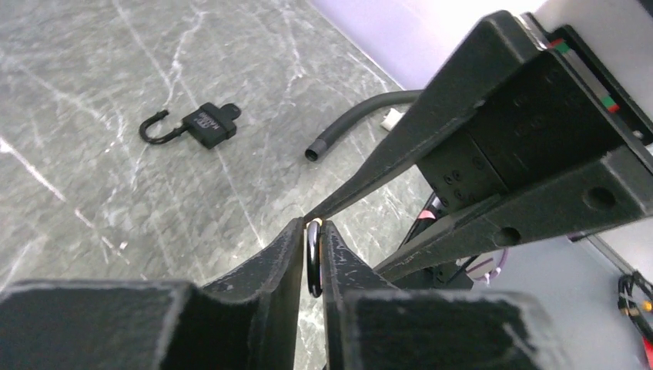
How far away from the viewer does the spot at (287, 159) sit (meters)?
0.497
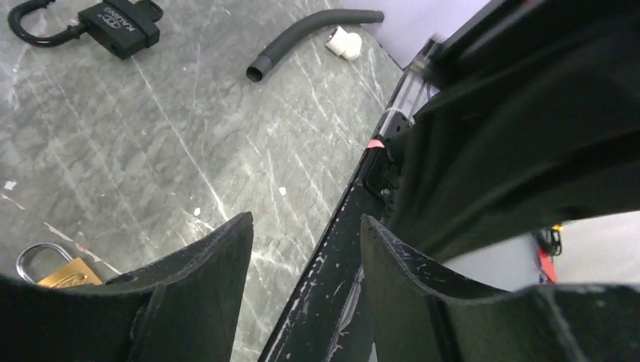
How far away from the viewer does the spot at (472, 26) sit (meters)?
0.110
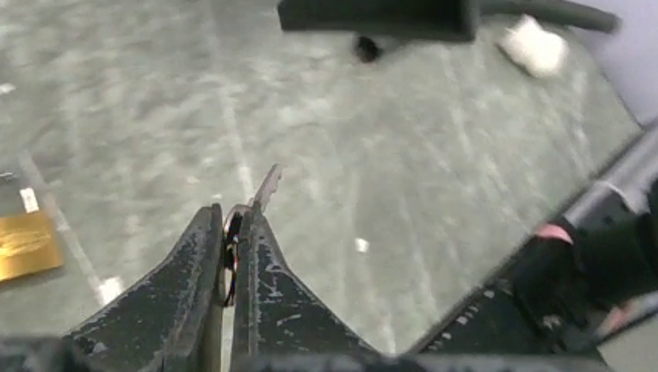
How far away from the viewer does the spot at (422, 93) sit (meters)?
0.552
